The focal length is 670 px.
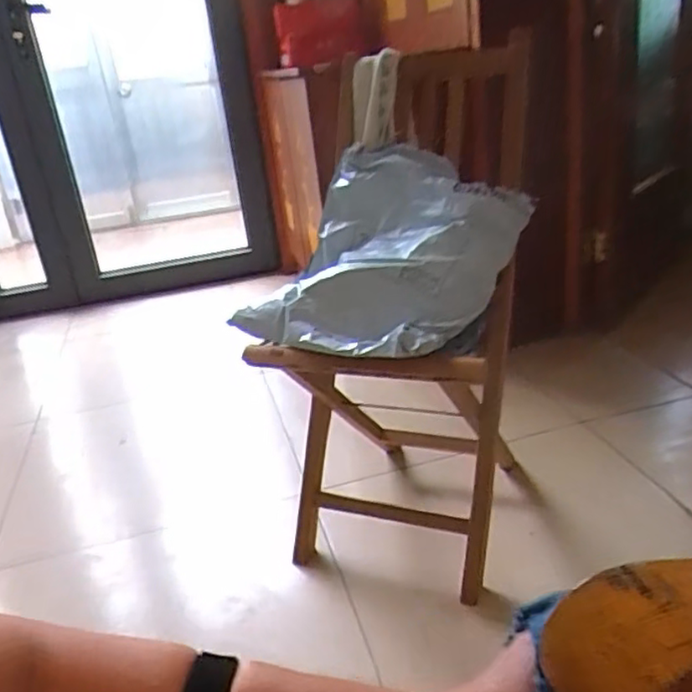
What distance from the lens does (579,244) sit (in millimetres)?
1622

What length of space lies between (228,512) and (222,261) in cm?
86.1

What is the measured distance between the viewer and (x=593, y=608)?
0.23 metres

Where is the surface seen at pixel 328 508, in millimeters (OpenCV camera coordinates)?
(-28, 264, 1086)

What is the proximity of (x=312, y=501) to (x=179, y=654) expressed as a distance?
0.79m

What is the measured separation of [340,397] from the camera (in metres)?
1.10

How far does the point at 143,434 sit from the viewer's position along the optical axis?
2171 millimetres

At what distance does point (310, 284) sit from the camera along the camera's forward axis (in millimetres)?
1007

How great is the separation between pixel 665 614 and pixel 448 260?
72.4cm

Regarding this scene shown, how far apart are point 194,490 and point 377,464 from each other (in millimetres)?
1004

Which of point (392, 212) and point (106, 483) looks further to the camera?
point (106, 483)

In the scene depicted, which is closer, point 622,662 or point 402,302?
point 622,662

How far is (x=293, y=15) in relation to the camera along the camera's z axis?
6.098 feet

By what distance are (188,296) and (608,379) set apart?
1.42 meters

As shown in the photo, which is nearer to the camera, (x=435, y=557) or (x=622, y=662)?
(x=622, y=662)

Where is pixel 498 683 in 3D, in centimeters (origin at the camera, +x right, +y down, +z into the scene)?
(6.6, 14.7, 29.1)

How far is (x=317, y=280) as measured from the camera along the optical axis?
99.1cm

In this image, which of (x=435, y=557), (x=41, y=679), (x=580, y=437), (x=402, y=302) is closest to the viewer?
(x=41, y=679)

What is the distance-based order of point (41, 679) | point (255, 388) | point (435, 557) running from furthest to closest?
point (255, 388)
point (435, 557)
point (41, 679)

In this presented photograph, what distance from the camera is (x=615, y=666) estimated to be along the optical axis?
219 mm

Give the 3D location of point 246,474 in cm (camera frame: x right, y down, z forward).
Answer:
(-31.9, 41.3, 214.9)

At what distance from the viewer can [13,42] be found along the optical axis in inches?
73.07

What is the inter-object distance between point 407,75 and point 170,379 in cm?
140.3
